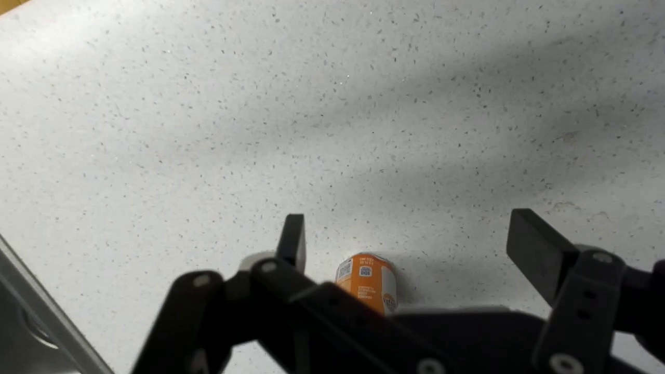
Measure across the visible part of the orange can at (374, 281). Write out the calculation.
Actual span ≈ 5.5 cm
Opposite edges: (345, 261), (396, 296)
Span in the image = √((396 - 345)² + (296 - 261)²) = 62 px
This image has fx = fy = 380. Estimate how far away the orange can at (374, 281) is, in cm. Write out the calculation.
Distance = focal length · actual span / span in the image = 380 · 5.5 / 62 = 33.7 cm
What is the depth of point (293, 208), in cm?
33.9
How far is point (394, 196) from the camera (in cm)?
32.5
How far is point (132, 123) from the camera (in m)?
0.320
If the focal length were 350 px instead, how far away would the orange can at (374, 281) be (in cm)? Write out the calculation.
Distance = focal length · actual span / span in the image = 350 · 5.5 / 62 = 31.0 cm
